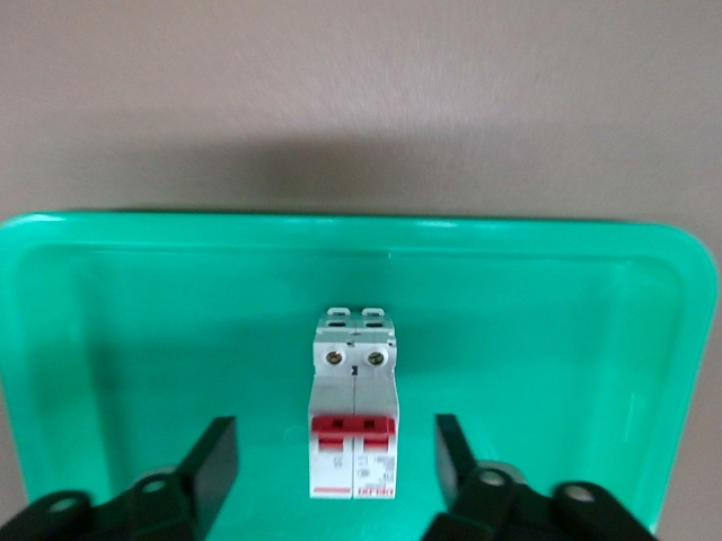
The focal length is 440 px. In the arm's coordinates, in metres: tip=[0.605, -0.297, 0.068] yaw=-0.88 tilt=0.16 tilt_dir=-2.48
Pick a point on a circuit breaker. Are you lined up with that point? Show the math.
Circuit breaker: at (354, 399)
Going straight down, the gripper lands at: (335, 423)
Error right in the image ≈ 0.008 m
Error up in the image ≈ 0.005 m
Image right, in the arm's axes = (cos(yaw), sin(yaw)) = (cos(-0.88), sin(-0.88)) = (0.637, -0.771)
Image up, in the arm's axes = (-sin(yaw), cos(yaw)) = (0.771, 0.637)
Move = error right × image right + error up × image up = 0.008 × (0.637, -0.771) + 0.005 × (0.771, 0.637) = (0.009, -0.003) m
Target = tip + move = (0.605, -0.297) + (0.009, -0.003) = (0.614, -0.300) m
Length of the move = √(0.009² + (-0.003)²) = 0.009 m
Lined up (within 0.02 m)? 0.009 < 0.02, so yes
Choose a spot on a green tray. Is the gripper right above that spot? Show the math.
Green tray: at (555, 333)
Going straight down, the gripper lands at: (335, 423)
Error right in the image ≈ 0.114 m
Error up in the image ≈ 0.006 m
Image right, in the arm's axes = (cos(yaw), sin(yaw)) = (cos(-0.88), sin(-0.88)) = (0.637, -0.771)
Image up, in the arm's axes = (-sin(yaw), cos(yaw)) = (0.771, 0.637)
Move = error right × image right + error up × image up = 0.114 × (0.637, -0.771) + 0.006 × (0.771, 0.637) = (0.077, -0.084) m
Target = tip + move = (0.605, -0.297) + (0.077, -0.084) = (0.682, -0.381) m
Length of the move = √(0.077² + (-0.084)²) = 0.114 m
Lined up (within 0.02 m)? 0.114 ≥ 0.02, so no
